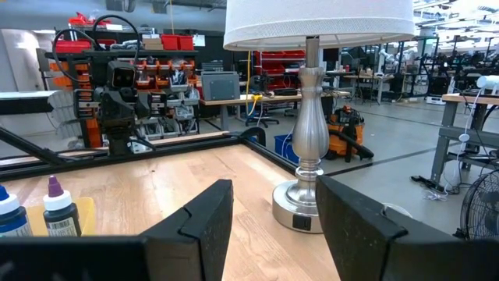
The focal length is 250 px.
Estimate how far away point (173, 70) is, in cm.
220.2
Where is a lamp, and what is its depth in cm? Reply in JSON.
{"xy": [269, 24], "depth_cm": 26.2}
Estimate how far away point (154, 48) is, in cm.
217.8
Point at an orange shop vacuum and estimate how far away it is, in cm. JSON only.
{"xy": [345, 122], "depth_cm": 284.4}
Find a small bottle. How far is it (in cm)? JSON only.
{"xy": [61, 211], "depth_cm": 30.7}
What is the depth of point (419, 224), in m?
0.064
